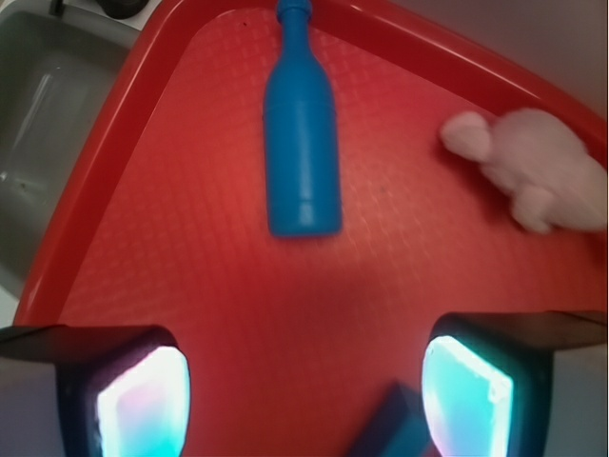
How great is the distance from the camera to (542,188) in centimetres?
12.1

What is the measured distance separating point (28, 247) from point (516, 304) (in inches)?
11.08

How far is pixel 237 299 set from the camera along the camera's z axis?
164 millimetres

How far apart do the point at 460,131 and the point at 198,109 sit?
0.425 ft

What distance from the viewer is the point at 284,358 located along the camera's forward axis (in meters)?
0.162

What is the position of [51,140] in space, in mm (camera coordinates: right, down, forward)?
(-148, -58, 184)

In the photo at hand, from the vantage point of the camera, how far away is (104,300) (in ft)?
0.563

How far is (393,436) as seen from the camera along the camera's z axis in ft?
0.413

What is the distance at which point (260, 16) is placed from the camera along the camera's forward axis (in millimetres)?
160

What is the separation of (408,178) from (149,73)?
0.142 m

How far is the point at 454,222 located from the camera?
0.153m

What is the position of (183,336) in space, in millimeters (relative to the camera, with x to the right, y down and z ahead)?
(-57, 56, 168)

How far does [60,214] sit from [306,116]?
0.132m

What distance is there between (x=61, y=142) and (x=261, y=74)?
0.130 meters

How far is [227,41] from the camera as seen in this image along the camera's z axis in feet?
0.533

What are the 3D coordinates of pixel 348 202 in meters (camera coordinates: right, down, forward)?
(0.030, -0.015, 0.158)

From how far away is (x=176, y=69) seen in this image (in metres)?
0.165

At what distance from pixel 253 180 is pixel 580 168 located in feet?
0.477
